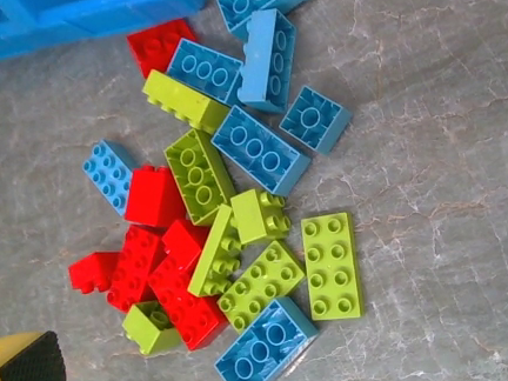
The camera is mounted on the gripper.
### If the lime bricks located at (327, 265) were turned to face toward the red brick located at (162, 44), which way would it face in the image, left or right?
left

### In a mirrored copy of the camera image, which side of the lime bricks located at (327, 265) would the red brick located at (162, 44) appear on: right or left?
right

